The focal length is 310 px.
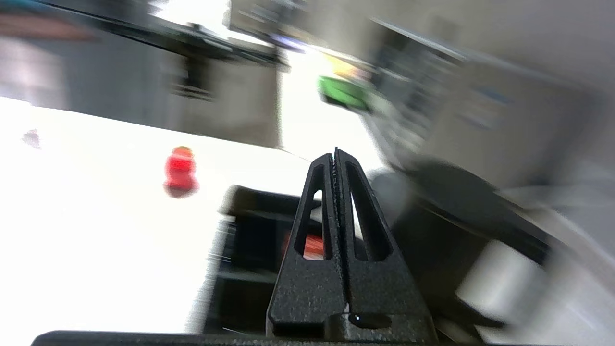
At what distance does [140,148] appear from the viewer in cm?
59.1

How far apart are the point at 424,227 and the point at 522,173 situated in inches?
18.57

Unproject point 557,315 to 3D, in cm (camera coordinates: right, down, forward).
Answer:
(38.4, 21.8, 47.0)

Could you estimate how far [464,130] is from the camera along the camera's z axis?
584 millimetres

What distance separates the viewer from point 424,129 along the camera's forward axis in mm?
633

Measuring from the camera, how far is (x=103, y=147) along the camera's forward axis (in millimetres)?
567

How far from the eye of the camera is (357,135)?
910 mm

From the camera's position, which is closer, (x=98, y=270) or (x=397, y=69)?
(x=98, y=270)

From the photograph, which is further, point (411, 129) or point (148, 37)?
point (148, 37)

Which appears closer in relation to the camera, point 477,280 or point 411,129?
point 477,280

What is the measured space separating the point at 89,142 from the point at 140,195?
0.19 m

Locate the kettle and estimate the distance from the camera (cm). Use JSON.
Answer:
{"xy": [461, 216], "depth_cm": 29.4}

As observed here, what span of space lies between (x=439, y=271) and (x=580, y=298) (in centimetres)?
39.4

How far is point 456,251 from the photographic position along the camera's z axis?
29.9 centimetres

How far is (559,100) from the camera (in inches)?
25.96

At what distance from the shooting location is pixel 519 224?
0.30 meters

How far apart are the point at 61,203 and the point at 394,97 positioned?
28.61 inches

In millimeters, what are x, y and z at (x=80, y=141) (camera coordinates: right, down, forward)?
(-424, -61, 565)
